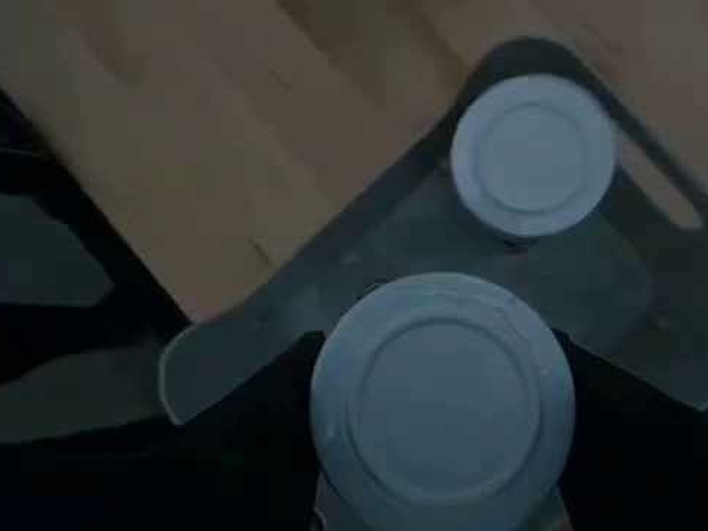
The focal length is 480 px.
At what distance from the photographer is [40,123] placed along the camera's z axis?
293 millimetres

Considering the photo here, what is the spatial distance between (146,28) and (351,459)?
282mm

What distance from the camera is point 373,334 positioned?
0.079 meters

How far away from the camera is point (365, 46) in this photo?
250 mm

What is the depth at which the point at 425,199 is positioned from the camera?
24.3 centimetres

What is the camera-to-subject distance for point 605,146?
4.90 inches

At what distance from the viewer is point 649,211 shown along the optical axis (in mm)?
187

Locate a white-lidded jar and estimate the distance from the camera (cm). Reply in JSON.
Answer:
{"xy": [441, 390], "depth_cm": 7.7}

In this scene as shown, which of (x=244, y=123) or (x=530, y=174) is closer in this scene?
(x=530, y=174)

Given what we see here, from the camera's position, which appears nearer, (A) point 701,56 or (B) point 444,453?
(B) point 444,453

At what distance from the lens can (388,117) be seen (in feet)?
0.813

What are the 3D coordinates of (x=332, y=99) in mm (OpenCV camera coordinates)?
(-11, -87, 254)

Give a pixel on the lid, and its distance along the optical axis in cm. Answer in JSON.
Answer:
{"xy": [335, 444], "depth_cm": 7.8}

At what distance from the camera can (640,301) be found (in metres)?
0.219

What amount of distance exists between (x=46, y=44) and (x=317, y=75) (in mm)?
165

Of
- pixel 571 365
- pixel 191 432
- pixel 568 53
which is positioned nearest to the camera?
pixel 191 432

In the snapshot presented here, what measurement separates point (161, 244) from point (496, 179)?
0.210m

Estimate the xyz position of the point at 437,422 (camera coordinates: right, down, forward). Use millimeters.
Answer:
(13, 25, 76)
